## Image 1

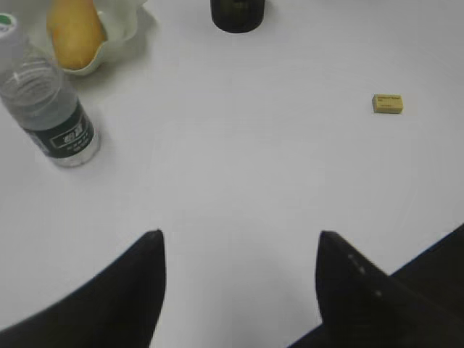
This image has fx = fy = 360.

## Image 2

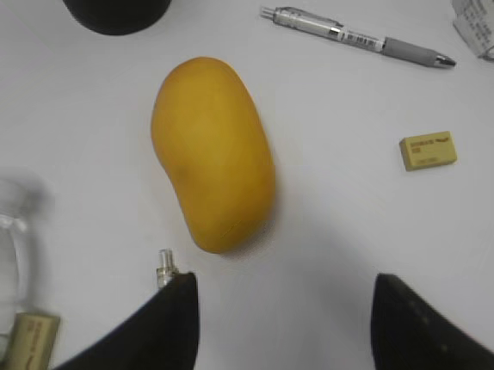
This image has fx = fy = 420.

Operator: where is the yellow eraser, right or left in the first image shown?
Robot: Right
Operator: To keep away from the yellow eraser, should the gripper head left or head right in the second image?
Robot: Left
